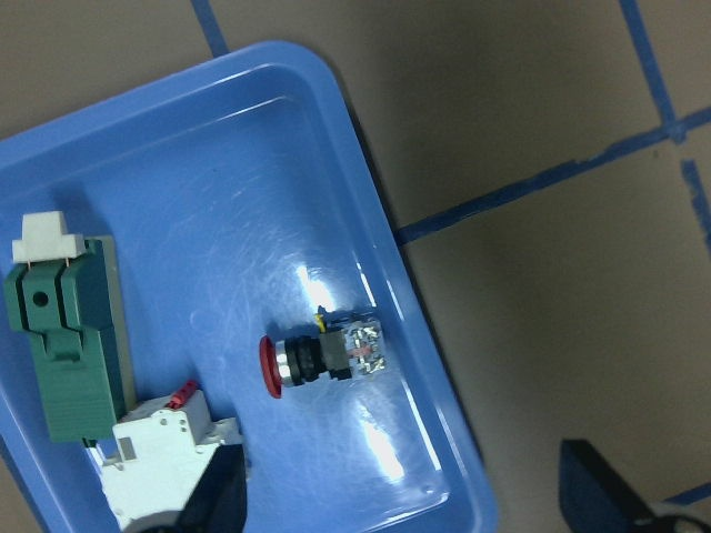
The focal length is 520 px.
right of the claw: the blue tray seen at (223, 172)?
No.

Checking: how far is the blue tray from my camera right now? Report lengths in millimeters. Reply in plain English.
The blue tray sits 295 mm from the camera.

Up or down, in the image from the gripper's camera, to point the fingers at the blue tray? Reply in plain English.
Per the wrist feed, pointing the jaws at the blue tray needs a move up.

